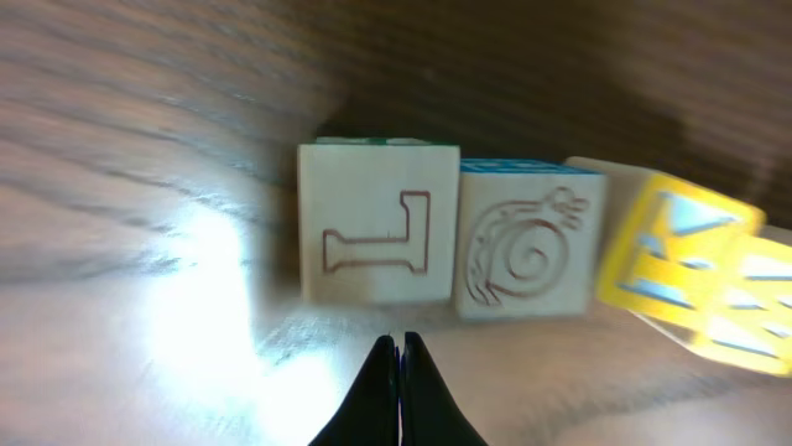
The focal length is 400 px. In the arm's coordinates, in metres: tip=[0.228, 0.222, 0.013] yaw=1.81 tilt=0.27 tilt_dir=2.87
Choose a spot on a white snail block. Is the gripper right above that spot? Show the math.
White snail block: pixel (532, 202)
Where the gripper would land: (380, 325)
Offset right in the image ≈ 0.027 m
Offset up in the image ≈ 0.041 m
Image right, in the arm's axes = (cos(yaw), sin(yaw)) = (cos(1.81), sin(1.81)) = (-0.237, 0.972)
Image up, in the arm's axes = (-sin(yaw), cos(yaw)) = (-0.972, -0.237)
Move = offset right × image right + offset up × image up = 0.027 × (-0.237, 0.972) + 0.041 × (-0.972, -0.237) = (-0.046, 0.017) m
New position = tip + move = (0.228, 0.222) + (-0.046, 0.017) = (0.182, 0.239) m
Length of the move = √((-0.046)² + 0.017²) = 0.049 m
Lined up (within 0.02 m)? 0.049 ≥ 0.02, so no
